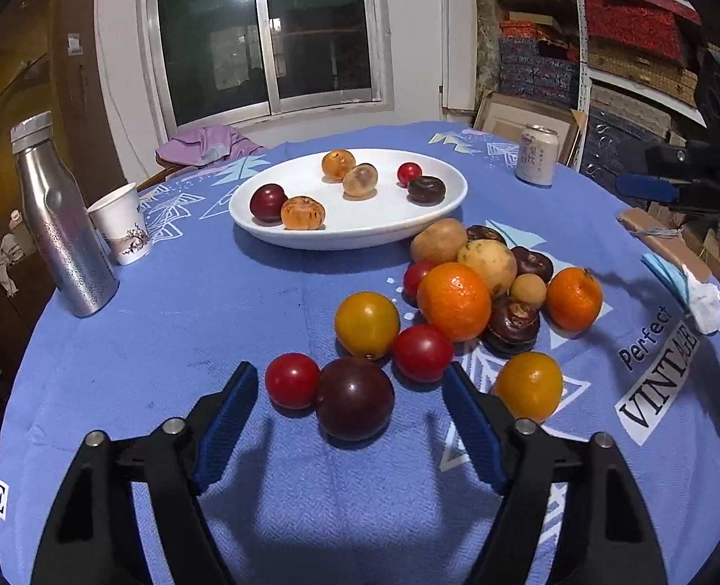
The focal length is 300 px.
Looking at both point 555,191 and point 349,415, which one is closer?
point 349,415

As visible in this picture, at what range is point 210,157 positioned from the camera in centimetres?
92.3

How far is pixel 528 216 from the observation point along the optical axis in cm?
30.6

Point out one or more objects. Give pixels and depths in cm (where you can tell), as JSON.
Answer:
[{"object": "small red tomato", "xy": [292, 379], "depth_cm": 13.8}, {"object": "steel bottle", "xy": [63, 223]}, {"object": "paper cup", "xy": [121, 223], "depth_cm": 25.1}, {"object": "dark plum", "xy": [355, 398], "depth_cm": 12.3}, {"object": "white plate", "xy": [441, 209]}, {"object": "drink can", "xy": [538, 154], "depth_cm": 34.7}]

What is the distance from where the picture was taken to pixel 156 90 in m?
0.92

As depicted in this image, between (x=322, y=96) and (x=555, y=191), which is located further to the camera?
(x=322, y=96)

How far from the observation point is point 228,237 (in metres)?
0.30

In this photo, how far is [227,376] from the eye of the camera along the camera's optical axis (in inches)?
6.57

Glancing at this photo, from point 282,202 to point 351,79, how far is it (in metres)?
1.42

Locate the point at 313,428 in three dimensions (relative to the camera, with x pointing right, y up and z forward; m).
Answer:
(-0.024, -0.071, 0.143)

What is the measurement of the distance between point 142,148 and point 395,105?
1.27 metres

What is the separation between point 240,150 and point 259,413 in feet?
3.44

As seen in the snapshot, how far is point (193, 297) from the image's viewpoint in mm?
227

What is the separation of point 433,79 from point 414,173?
4.562 ft

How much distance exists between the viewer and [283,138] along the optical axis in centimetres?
125.2

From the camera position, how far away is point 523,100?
41.69 inches

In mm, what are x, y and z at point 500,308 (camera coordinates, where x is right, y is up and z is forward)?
(87, -10, 171)
